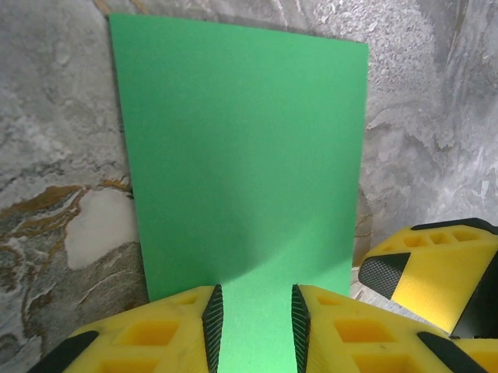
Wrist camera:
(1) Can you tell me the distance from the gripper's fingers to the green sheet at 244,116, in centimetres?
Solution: 5.5
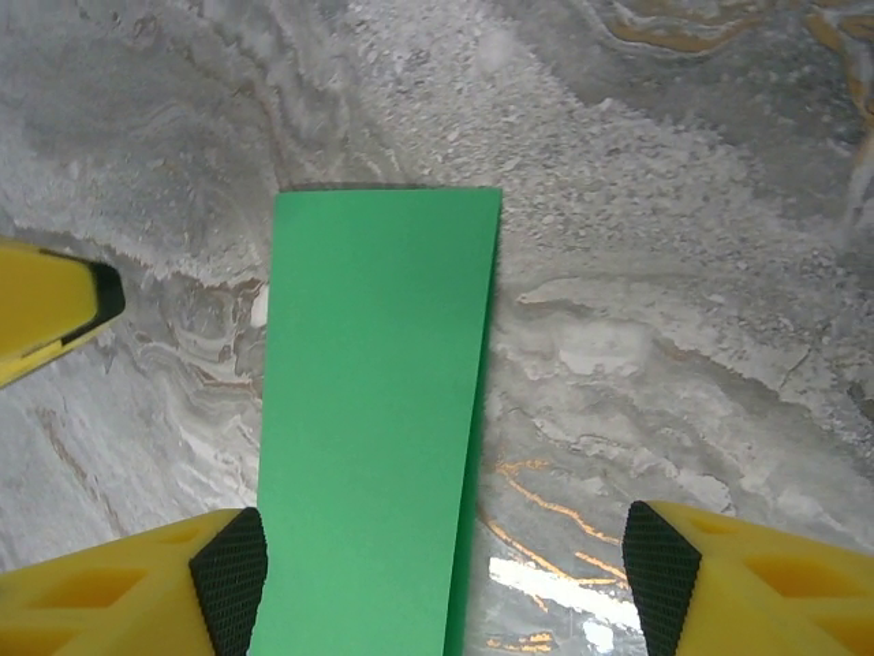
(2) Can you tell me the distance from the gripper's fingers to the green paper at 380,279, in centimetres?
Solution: 10.6
